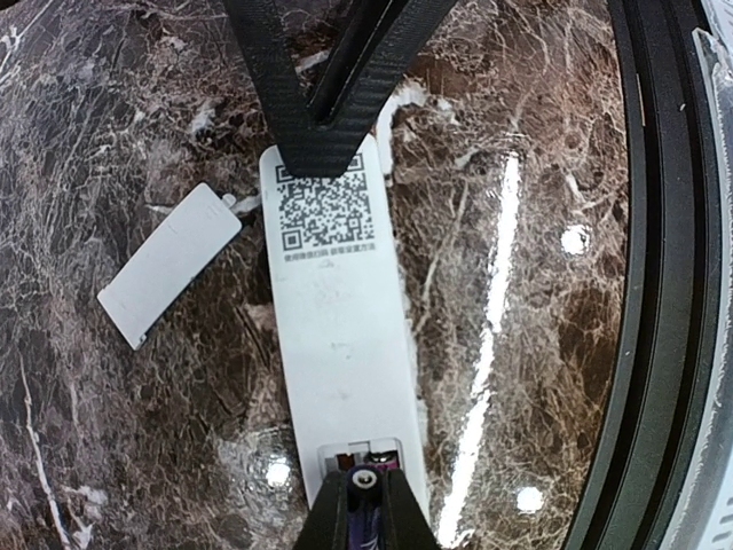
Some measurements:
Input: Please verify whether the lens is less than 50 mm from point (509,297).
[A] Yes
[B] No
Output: B
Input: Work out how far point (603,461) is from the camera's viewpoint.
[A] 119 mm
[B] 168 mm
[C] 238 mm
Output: A
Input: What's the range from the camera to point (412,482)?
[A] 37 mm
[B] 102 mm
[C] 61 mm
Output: B
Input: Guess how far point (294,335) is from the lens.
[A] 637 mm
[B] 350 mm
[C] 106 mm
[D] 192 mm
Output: C
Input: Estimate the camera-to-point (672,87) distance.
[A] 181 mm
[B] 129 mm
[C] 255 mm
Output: B
